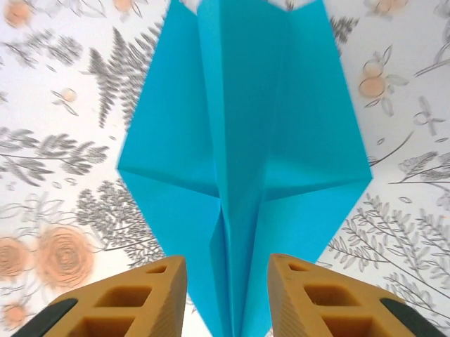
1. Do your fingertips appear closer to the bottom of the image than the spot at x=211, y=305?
no
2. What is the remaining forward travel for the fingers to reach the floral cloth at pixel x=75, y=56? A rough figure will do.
12 cm
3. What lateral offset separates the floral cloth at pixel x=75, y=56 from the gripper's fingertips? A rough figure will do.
left by 10 cm
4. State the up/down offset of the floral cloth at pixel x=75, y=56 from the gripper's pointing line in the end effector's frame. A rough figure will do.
up by 6 cm
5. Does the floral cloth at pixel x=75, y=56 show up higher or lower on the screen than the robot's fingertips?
higher
